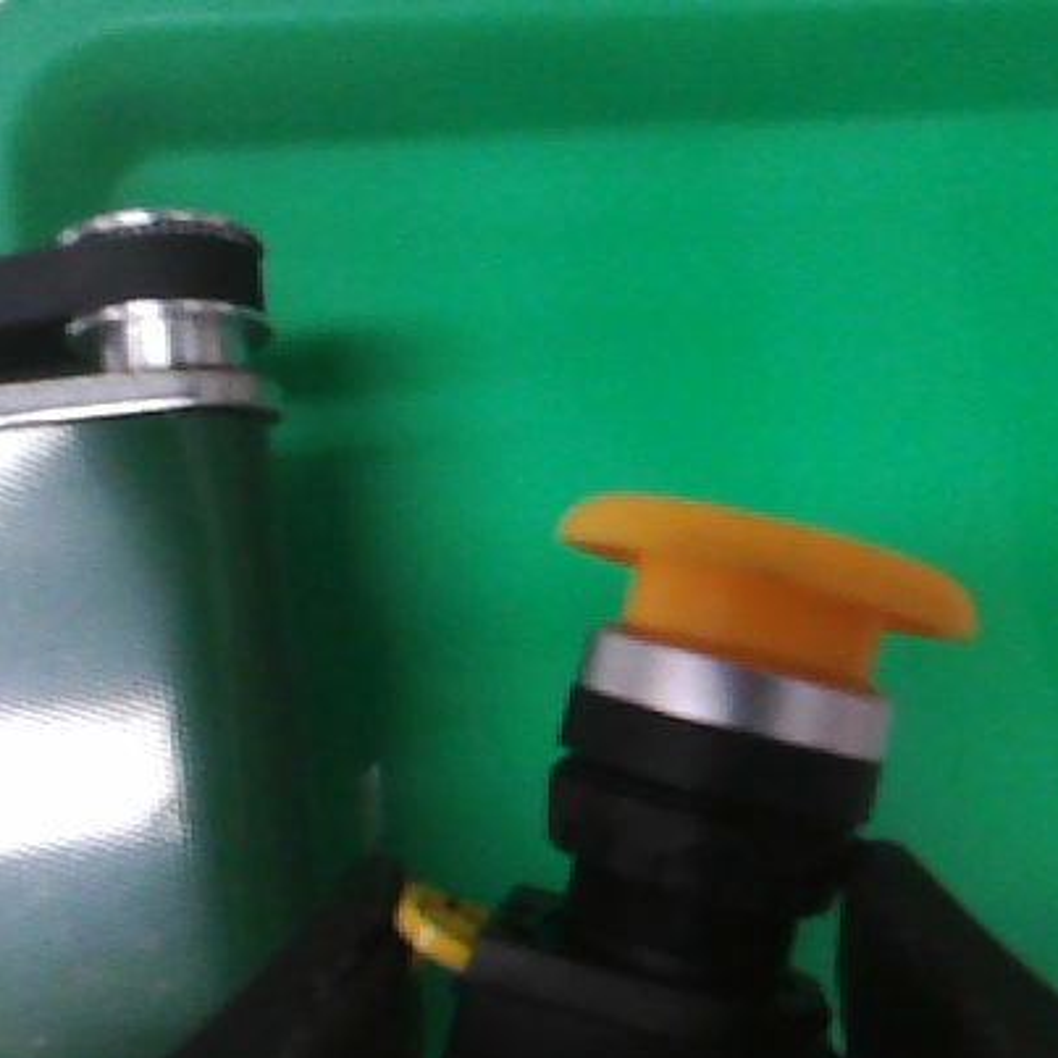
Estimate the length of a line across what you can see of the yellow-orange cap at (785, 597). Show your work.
True size ≈ 3.6 cm
Edge pixels: (574, 545), (944, 637)
Size in pixels = sqrt((944 - 574)^2 + (637 - 545)^2) = 381 px
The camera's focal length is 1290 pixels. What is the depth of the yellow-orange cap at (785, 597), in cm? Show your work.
Depth = focal length * true size / size in pixels = 1290 * 3.6 / 381 = 12.2 cm
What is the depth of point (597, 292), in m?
0.262
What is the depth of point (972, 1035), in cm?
8.4
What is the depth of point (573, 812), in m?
0.111
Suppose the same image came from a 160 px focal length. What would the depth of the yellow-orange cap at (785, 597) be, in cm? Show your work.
Depth = focal length * true size / size in pixels = 160 * 3.6 / 381 = 1.5 cm
